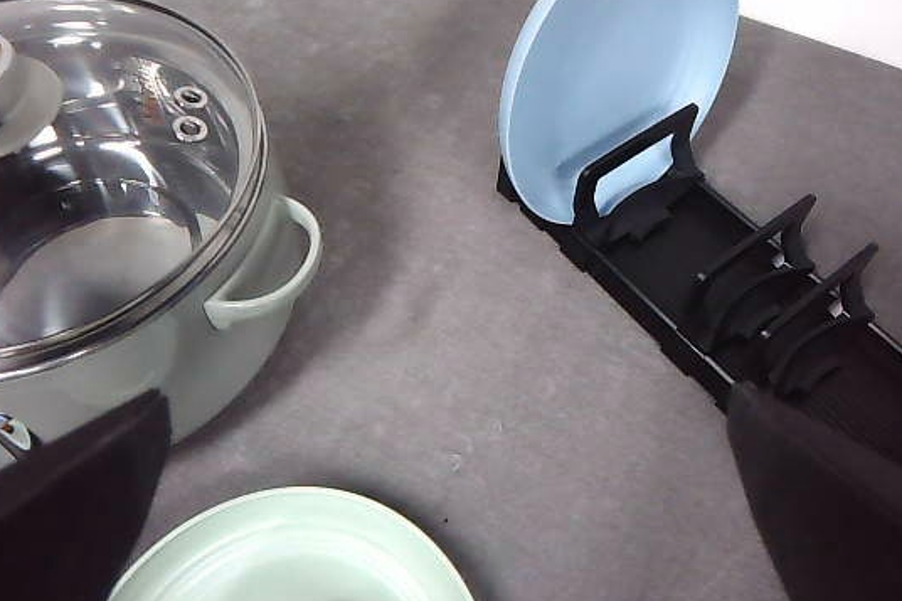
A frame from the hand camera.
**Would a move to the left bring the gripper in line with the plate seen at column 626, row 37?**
no

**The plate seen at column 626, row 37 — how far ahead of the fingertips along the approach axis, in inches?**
approx. 15.9 in

